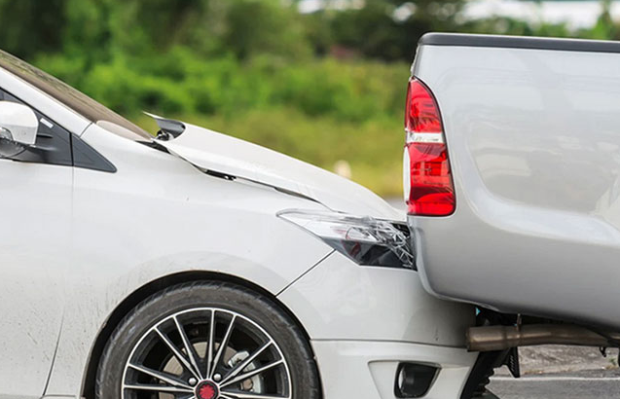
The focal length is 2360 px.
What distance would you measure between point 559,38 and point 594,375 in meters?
4.79

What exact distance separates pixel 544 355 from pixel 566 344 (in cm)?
471

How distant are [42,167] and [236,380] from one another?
1009mm

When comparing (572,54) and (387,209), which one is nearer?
(572,54)

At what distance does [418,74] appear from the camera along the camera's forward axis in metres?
8.27

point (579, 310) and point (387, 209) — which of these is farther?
point (387, 209)

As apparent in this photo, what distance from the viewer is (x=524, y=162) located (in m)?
7.97

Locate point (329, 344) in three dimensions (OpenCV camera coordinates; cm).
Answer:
(7, 50, 809)

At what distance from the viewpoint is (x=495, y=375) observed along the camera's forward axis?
1229 centimetres

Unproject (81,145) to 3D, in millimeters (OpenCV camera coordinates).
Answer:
(-812, -192, 8371)

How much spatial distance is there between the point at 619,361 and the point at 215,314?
8.15 ft

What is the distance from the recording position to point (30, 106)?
8490mm

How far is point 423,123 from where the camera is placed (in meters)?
8.19

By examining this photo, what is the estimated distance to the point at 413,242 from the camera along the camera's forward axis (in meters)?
8.44

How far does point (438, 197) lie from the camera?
815 centimetres

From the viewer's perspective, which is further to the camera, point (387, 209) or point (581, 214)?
point (387, 209)

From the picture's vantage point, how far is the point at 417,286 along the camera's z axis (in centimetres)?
833

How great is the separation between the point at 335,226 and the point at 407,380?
23.8 inches

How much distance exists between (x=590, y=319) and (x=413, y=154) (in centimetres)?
84

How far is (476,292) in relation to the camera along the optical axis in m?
8.14

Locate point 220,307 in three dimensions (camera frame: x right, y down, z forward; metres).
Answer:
(-0.31, 0.37, 8.12)
